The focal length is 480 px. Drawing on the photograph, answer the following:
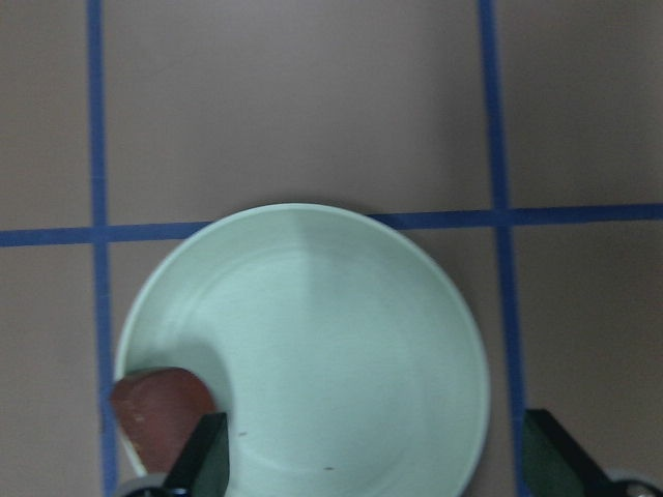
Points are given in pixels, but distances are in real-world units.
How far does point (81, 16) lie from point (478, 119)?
25.2 cm

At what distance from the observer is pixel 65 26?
0.970 ft

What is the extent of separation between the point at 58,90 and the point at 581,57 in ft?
1.048

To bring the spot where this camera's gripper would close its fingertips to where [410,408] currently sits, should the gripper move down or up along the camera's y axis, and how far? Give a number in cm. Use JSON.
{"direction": "down", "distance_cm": 3.4}

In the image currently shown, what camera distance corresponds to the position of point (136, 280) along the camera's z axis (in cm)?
28.6

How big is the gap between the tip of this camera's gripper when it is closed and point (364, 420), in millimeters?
124

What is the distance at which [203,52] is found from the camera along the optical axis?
29.3cm

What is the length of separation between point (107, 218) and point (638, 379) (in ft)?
1.077

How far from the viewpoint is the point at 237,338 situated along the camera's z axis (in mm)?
280

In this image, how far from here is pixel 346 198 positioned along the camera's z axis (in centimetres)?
28.6

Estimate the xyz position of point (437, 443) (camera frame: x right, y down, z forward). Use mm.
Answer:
(56, 108, 264)

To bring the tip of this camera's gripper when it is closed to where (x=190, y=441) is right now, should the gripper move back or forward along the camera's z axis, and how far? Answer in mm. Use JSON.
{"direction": "back", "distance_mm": 33}

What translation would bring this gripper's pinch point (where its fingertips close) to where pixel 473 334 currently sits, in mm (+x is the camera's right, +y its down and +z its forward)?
(63, -11, 98)

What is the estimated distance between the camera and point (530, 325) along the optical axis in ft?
0.922

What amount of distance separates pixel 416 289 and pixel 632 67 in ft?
0.618

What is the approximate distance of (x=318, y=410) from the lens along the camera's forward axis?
278mm

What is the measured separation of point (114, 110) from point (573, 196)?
0.281 m

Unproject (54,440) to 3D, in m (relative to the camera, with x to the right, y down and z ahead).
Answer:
(-0.168, 0.115, 0.284)

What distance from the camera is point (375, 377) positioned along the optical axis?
0.278 meters

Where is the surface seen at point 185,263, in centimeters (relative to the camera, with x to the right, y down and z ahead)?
(-8.5, 0.9, 27.1)

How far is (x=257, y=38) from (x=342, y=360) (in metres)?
0.201

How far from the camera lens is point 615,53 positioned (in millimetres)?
288
